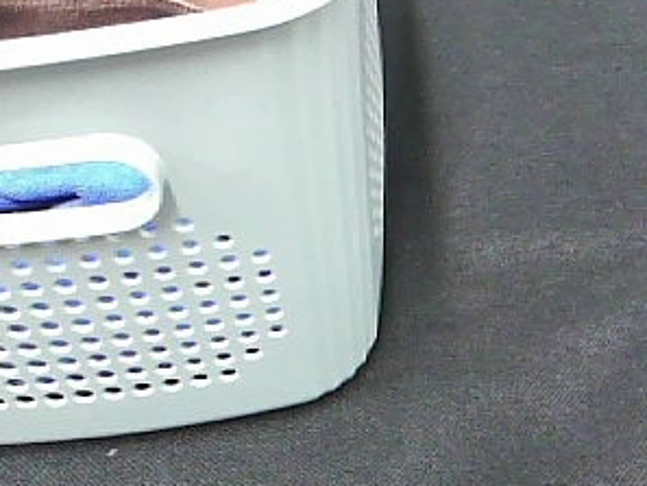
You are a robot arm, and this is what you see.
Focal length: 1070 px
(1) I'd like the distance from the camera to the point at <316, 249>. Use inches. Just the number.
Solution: 14.3
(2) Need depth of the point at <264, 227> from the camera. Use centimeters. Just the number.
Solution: 34.6
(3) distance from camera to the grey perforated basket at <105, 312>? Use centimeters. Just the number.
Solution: 36.3
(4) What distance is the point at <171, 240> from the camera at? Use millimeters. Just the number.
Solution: 341
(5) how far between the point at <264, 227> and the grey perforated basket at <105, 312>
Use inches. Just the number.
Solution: 2.4
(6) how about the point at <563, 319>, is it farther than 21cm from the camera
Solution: yes
